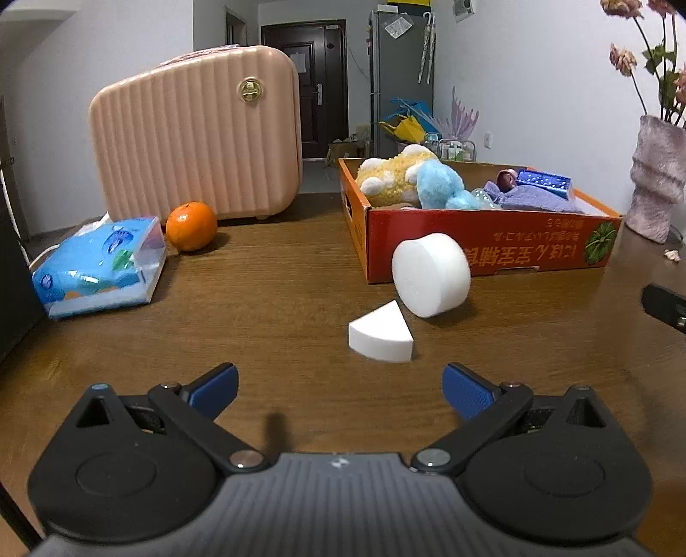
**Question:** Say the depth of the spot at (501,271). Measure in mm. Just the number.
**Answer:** 296

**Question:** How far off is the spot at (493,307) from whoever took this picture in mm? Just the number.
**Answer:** 249

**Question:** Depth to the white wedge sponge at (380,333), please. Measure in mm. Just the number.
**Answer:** 198

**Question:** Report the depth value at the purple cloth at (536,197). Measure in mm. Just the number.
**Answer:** 289

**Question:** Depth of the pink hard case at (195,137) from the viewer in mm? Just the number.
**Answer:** 336

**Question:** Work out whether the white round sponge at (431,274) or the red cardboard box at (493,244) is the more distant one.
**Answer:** red cardboard box

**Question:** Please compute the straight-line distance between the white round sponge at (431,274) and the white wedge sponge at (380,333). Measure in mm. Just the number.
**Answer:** 53

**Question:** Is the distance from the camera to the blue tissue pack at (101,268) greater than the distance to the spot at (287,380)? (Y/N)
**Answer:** Y.

